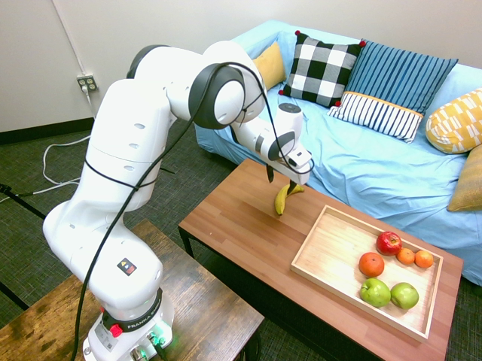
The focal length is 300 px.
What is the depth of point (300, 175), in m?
0.974
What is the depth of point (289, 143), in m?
0.868
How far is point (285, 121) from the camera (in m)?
0.862
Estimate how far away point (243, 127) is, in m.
0.883
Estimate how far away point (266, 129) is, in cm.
86.2
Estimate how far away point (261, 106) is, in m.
0.656
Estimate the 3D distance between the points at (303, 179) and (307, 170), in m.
0.032
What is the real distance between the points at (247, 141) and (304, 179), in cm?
24.2
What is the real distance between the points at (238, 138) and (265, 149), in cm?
10.0
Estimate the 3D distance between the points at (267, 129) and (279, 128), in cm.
3.4
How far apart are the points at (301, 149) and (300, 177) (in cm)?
9.3
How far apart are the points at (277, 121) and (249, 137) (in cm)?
9.1
